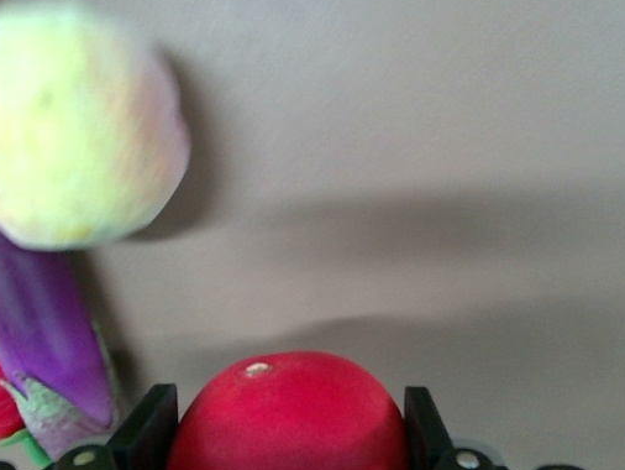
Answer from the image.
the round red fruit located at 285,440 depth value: 0.116 meters
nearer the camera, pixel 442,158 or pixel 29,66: pixel 29,66
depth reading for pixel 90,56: 0.138 meters
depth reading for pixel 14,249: 0.179 meters
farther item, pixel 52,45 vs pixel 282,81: pixel 282,81
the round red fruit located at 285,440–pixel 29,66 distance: 0.121 meters
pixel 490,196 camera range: 0.200 meters
